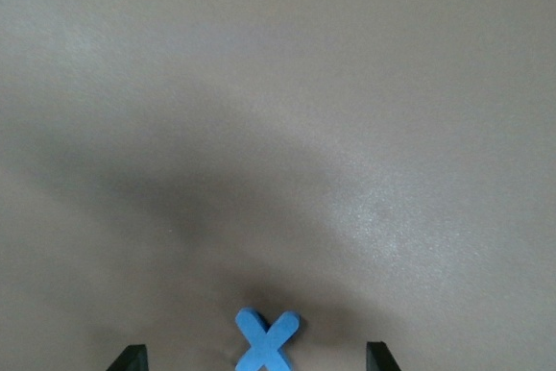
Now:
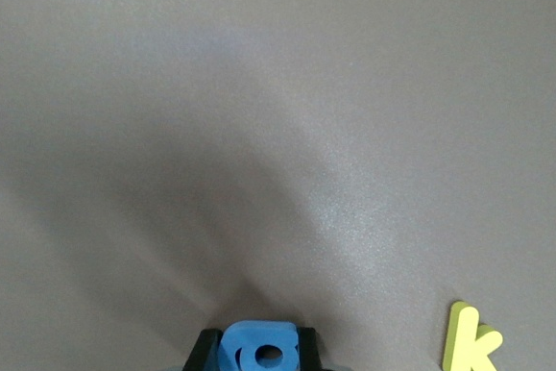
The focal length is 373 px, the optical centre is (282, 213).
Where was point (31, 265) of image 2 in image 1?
out of view
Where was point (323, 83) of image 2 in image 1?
[428, 370]
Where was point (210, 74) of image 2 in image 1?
out of view
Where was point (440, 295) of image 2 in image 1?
out of view
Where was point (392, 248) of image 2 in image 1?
out of view
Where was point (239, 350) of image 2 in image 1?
moved
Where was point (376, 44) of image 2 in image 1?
[460, 325]
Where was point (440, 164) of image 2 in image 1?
out of view
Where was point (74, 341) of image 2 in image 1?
out of view
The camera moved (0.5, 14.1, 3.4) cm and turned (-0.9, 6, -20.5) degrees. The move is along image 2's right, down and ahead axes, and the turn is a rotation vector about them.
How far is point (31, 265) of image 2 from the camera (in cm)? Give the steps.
In image 1: out of view, so can't triangulate
Depth ~ 14.8 cm
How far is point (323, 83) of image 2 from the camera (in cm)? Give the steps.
In image 1: (428, 370)
Lens distortion: small
With the camera's turn undone = (428, 370) rotated by (0.9, -6, 20.5) degrees = (324, 392)
Parallax in y = 392 - 83 = 309 px
Pixels from centre = 392 - 213 = 179 px
Depth = (focal length * move down - pixels from centre * move ahead) / parallax = (373 * 14.1 - 179 * 3.4) / 309 = (5259.3 - 608.6) / 309 = 4650.7 / 309 = 15.1 cm
